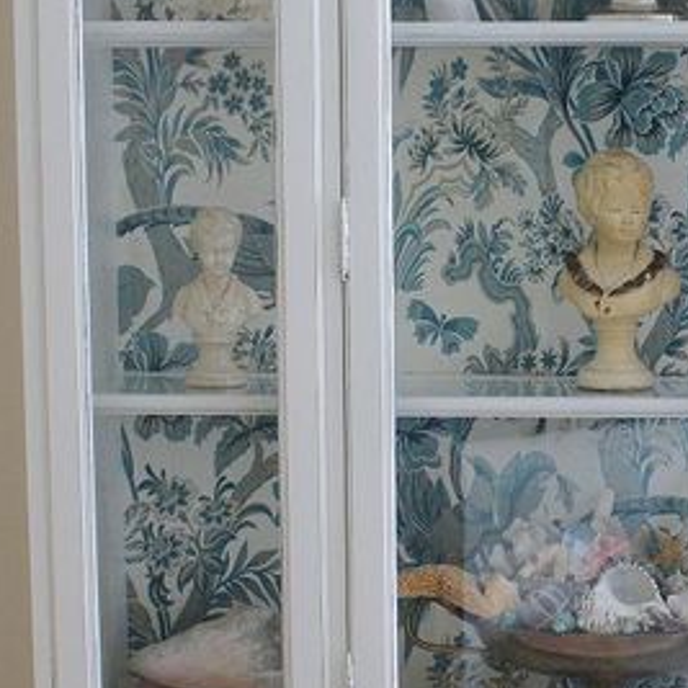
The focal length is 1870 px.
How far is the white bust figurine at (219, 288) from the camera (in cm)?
217.2
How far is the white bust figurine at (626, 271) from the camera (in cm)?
219.1
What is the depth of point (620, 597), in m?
2.211
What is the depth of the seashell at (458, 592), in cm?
219.7
